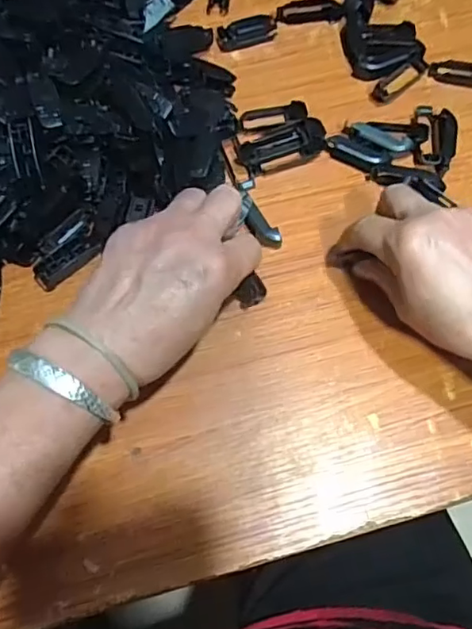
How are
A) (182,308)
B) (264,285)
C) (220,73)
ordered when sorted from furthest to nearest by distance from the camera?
1. (220,73)
2. (264,285)
3. (182,308)

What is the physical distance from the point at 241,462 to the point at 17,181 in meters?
0.24

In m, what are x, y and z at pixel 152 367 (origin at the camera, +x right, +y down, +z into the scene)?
(-0.045, 0.029, 0.309)

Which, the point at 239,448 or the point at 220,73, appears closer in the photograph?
the point at 239,448

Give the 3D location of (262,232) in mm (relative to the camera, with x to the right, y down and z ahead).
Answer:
(20, -59, 408)

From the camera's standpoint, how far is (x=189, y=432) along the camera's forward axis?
0.37 meters

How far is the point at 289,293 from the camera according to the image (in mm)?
404

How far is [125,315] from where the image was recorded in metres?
0.30

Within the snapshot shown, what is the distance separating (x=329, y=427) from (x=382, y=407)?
39 millimetres

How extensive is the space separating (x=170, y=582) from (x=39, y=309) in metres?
0.20

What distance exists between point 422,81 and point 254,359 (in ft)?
0.90

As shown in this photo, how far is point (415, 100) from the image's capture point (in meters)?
0.46

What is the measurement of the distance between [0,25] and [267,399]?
0.33m

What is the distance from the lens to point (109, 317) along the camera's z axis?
0.30 m

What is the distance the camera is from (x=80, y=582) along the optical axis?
0.34 meters

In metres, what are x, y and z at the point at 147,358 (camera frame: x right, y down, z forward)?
(-0.047, 0.024, 0.305)

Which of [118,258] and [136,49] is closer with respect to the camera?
[118,258]

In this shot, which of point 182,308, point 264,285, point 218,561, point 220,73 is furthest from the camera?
point 220,73

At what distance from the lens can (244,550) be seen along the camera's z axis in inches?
13.72

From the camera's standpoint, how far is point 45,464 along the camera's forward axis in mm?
276

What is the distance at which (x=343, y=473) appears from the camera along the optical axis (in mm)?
364

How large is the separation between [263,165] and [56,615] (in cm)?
33.4

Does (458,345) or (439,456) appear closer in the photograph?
(458,345)
